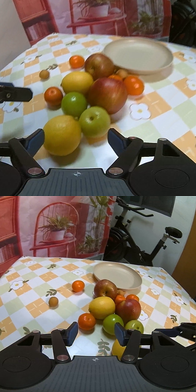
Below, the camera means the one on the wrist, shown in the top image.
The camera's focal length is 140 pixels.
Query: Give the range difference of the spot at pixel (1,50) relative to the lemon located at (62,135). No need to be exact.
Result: roughly 83 cm
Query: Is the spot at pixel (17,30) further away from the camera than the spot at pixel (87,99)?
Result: yes
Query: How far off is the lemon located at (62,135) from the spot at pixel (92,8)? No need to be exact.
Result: roughly 92 cm
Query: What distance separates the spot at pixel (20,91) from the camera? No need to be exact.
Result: roughly 15 cm
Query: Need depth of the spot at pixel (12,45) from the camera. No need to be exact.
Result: roughly 102 cm
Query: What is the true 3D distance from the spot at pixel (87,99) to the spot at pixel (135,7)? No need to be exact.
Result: roughly 101 cm
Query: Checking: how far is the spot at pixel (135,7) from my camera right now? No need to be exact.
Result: roughly 89 cm
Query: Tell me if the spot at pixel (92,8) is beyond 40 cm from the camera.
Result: yes
